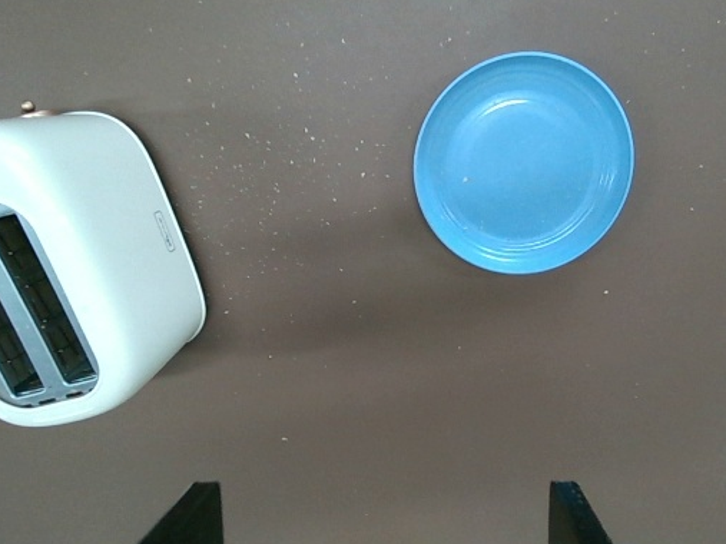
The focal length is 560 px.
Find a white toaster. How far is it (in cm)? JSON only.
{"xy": [60, 262], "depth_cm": 37.3}
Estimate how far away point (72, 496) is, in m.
0.630
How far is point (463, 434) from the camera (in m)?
0.614
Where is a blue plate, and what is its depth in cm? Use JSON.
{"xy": [524, 159], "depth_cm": 51.2}
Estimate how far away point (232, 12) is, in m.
0.473
